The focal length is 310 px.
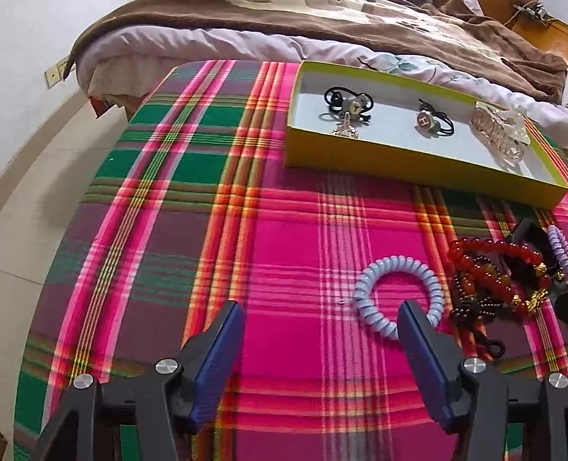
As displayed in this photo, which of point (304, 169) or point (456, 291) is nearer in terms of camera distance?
point (456, 291)

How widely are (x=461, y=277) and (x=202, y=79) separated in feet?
1.086

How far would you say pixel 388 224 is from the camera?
0.197m

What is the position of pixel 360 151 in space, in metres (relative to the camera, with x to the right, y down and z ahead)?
(0.053, -0.056, 0.205)

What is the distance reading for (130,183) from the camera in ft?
0.675

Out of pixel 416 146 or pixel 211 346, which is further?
pixel 416 146

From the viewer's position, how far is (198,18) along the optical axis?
565mm

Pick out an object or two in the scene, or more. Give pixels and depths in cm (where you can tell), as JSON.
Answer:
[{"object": "pale blue coil ring", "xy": [399, 295]}, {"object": "yellow tray", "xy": [416, 169], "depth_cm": 21.0}]

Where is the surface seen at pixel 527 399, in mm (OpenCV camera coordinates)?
(65, 48, 54)

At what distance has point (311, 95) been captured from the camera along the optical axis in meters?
0.302

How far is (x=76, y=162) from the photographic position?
0.984 meters

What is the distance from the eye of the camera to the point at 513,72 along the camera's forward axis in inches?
30.74

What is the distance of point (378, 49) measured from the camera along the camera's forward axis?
61.6 centimetres

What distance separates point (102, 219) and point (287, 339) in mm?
145

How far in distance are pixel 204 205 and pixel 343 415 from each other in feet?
0.488

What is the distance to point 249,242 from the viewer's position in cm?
18.1

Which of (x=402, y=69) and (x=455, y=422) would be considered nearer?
(x=455, y=422)

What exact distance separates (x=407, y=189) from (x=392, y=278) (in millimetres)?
85
